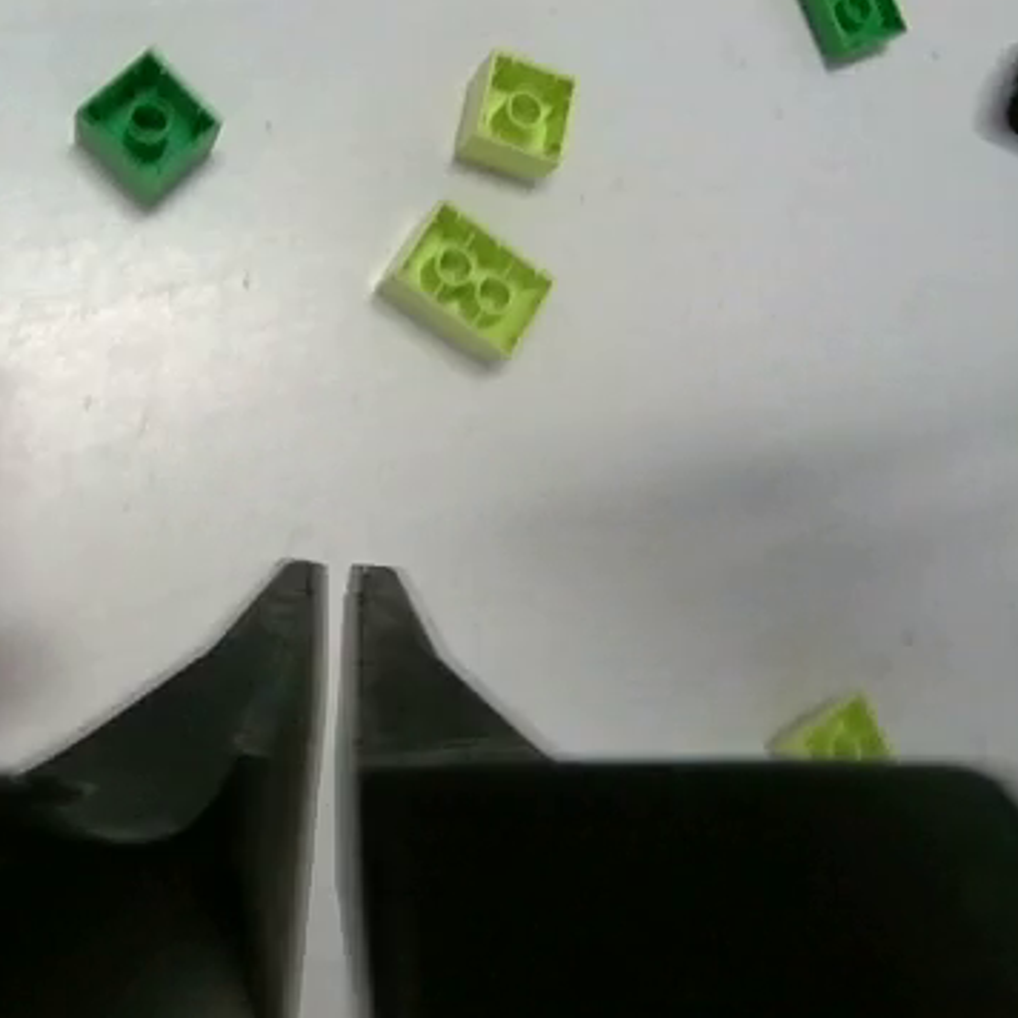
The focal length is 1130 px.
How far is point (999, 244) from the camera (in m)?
0.45
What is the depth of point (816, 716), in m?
0.40
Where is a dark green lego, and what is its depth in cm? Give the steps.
Location: (150, 127)
Endpoints: (107, 86), (187, 176)
Size in the image = √((187 − 107)² + (176 − 86)²) = 120 px
Physical size ≈ 3.5 cm
Distance = focal length × physical size / size in the image = 1130 × 3.5 / 120 = 33.0 cm
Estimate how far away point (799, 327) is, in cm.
42.1
